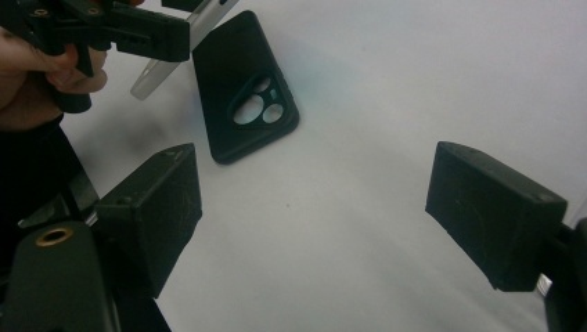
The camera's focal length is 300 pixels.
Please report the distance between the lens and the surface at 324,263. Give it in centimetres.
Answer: 17.9
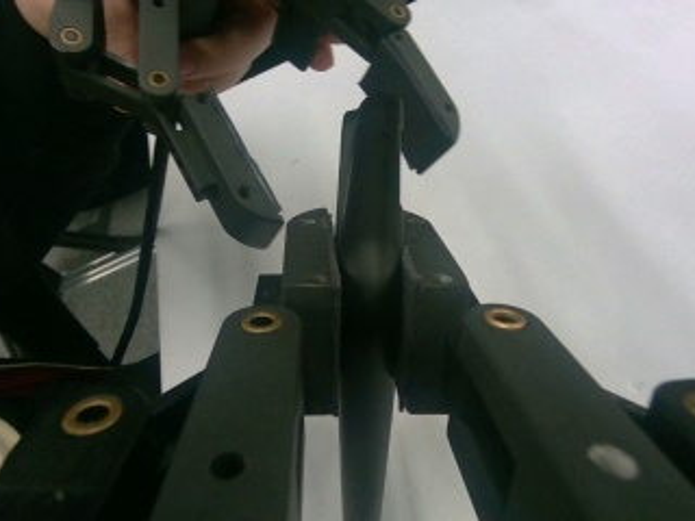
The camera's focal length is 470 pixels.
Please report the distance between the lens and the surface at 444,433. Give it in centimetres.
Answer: 23.5
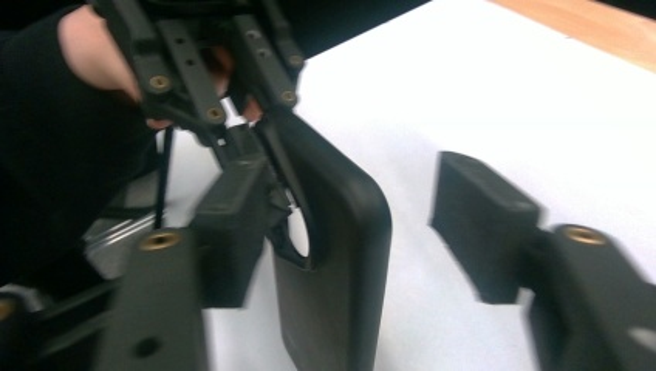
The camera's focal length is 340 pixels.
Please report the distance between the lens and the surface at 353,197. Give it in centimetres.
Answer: 8.9
